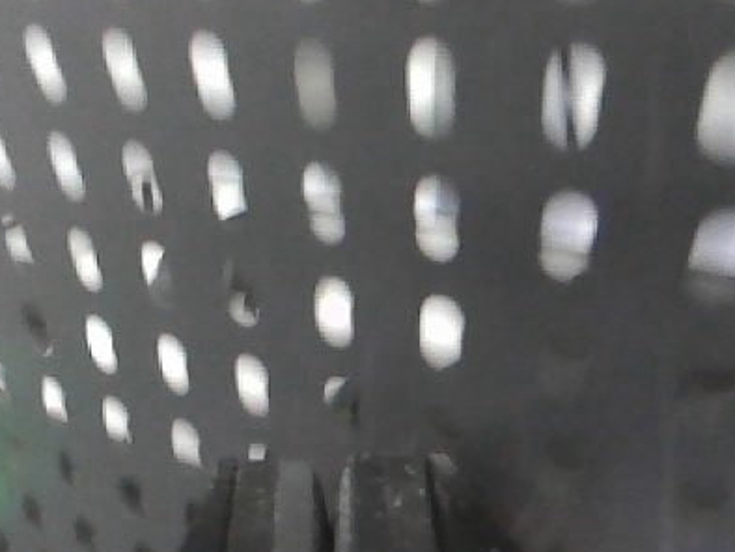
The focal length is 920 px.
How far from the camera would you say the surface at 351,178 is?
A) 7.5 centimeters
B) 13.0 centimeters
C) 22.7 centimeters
B) 13.0 centimeters
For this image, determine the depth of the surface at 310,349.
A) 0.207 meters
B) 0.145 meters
B) 0.145 meters
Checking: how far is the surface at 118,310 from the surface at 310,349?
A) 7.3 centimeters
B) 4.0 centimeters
B) 4.0 centimeters
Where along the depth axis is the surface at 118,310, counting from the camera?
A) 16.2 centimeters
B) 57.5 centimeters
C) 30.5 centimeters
A) 16.2 centimeters
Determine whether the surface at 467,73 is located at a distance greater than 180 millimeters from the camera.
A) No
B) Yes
A) No
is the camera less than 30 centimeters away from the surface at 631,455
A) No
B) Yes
B) Yes
